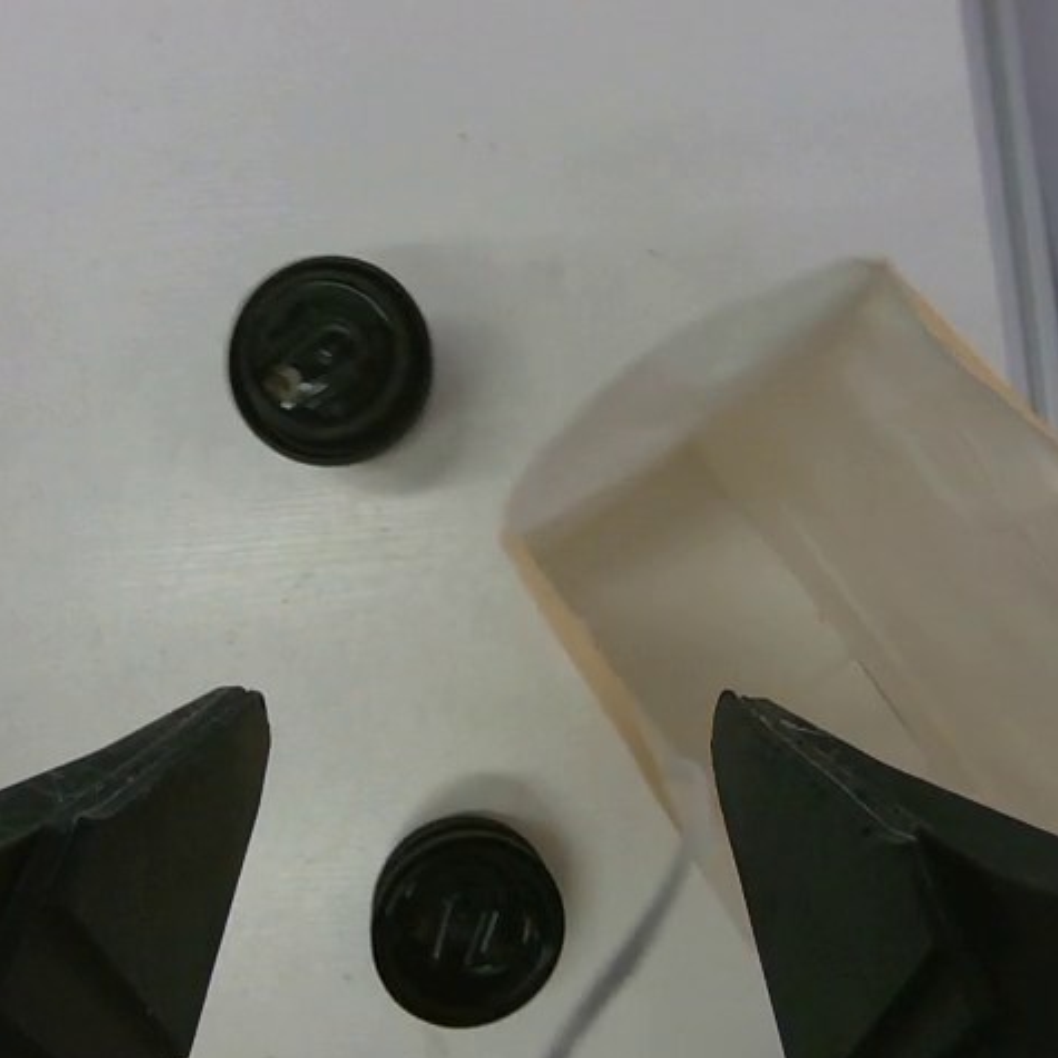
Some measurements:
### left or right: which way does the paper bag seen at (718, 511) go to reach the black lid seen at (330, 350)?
Left

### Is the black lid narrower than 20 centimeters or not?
Yes

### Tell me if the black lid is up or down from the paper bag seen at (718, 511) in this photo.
Up

